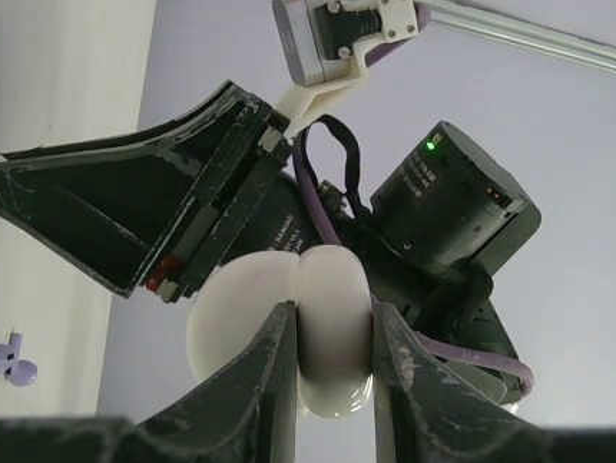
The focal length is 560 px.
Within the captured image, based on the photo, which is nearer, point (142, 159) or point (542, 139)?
point (142, 159)

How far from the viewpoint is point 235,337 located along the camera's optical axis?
163 millimetres

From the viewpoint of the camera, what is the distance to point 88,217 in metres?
0.239

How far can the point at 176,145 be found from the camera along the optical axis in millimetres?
234

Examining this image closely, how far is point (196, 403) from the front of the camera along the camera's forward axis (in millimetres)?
84

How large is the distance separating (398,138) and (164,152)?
0.674m

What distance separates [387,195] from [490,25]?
0.718 meters

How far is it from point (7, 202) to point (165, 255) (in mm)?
66

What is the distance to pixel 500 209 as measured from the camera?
249 millimetres

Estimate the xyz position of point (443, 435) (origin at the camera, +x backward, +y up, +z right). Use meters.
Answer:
(-0.065, -0.024, 0.016)

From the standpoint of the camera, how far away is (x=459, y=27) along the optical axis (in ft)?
2.845

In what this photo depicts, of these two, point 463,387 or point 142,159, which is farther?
point 142,159

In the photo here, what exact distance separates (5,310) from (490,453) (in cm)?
34.7

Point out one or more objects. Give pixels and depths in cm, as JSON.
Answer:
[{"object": "white charging case", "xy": [242, 311], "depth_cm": 16.4}]

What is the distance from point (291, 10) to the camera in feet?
0.775

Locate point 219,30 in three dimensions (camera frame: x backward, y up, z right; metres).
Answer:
(-0.810, 0.287, -0.125)

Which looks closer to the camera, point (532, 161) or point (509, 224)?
point (509, 224)

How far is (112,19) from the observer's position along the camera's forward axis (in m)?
0.489
